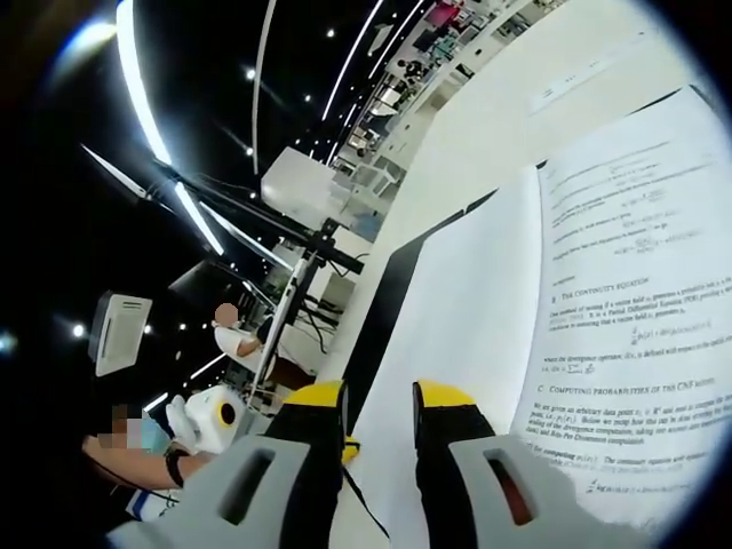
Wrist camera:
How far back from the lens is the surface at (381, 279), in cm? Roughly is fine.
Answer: Approximately 42 centimetres.
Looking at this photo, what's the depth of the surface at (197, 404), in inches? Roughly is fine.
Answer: Approximately 6 inches.
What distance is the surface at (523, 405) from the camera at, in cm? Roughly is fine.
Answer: Approximately 9 centimetres.
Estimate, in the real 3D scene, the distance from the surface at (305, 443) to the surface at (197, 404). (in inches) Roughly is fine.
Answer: Approximately 8 inches.
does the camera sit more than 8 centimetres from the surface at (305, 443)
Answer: No.
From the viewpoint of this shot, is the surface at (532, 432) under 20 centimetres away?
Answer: Yes.
